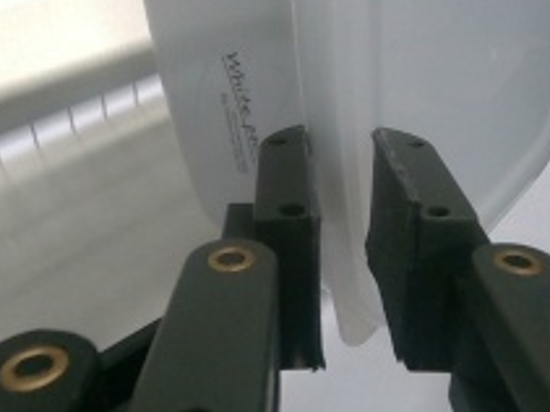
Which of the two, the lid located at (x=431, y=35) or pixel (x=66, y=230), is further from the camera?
Pixel (x=66, y=230) is deeper.
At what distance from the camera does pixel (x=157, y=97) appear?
I'd say 17.1 inches.
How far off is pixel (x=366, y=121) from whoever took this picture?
Somewhere near 4.9 inches.
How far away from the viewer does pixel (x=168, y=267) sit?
Looks like 13.5 inches.
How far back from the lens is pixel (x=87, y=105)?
It's roughly 16.7 inches from the lens.
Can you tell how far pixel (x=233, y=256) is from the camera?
Estimated at 3.0 inches.
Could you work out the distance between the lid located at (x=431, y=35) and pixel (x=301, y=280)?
The distance is about 3.6 inches.
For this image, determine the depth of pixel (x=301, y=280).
I'd say 3.3 inches.
